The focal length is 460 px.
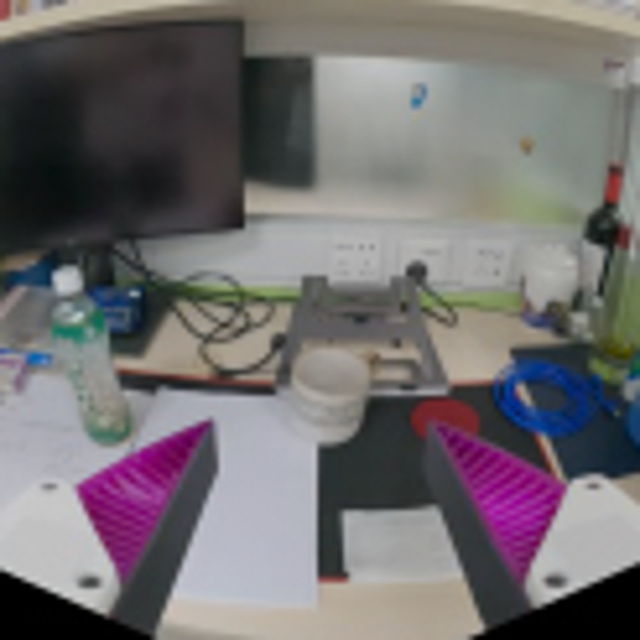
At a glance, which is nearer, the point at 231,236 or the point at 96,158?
the point at 96,158

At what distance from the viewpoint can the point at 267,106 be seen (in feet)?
2.140

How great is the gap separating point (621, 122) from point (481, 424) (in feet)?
1.825

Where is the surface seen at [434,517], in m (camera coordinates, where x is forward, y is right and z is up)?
(0.420, 0.114, -0.203)

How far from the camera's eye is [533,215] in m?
0.723

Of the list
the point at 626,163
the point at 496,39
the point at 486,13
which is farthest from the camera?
the point at 626,163

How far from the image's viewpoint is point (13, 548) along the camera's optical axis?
69 millimetres

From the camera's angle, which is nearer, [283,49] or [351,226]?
[283,49]

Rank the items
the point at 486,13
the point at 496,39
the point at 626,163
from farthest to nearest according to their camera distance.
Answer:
1. the point at 626,163
2. the point at 496,39
3. the point at 486,13

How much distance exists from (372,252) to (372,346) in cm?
15.7

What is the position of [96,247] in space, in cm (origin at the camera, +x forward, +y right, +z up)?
(70.2, -38.0, 11.3)

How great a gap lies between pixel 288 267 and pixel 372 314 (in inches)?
6.29

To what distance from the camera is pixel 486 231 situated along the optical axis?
2.363ft

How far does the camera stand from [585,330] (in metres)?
0.616

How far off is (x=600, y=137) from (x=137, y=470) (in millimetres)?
823

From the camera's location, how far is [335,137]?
67.6cm

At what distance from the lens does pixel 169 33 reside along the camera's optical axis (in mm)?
498

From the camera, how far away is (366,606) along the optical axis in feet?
1.114

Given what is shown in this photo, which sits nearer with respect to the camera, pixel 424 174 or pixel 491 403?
pixel 491 403

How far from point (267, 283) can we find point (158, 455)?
2.173 ft

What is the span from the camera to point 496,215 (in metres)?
0.728

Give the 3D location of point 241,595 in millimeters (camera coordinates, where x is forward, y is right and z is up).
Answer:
(345, -66, -250)

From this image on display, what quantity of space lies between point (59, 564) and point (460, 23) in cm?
64.2
